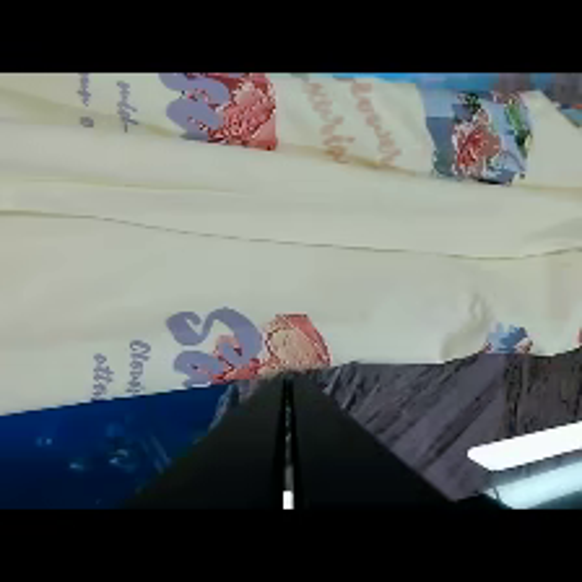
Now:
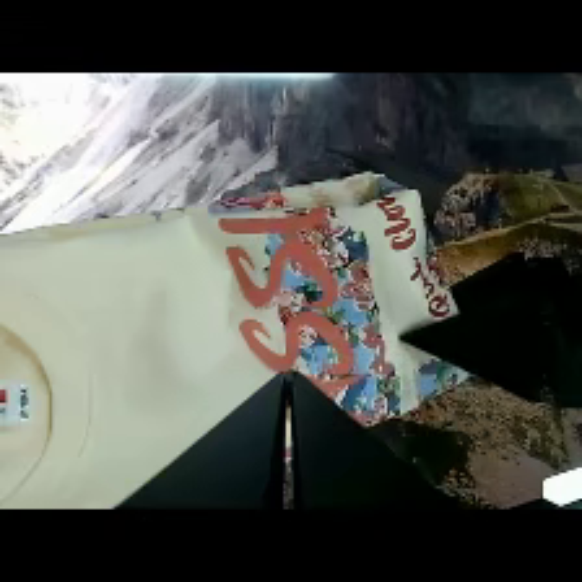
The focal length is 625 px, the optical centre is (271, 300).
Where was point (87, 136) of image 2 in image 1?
out of view
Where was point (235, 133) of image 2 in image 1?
out of view
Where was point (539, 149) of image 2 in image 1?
out of view
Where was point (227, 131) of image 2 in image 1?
out of view
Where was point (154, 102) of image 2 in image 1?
out of view
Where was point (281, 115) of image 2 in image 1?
out of view
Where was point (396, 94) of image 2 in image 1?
out of view
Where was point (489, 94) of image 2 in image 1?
out of view
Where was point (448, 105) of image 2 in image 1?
out of view
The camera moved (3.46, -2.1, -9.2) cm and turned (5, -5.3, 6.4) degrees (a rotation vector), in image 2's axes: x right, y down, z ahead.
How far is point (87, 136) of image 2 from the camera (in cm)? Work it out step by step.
Same point in image 1: out of view, so can't triangulate
Estimated depth ≈ 34.6 cm
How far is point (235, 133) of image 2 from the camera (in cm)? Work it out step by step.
Same point in image 1: out of view, so can't triangulate
Estimated depth ≈ 37.9 cm
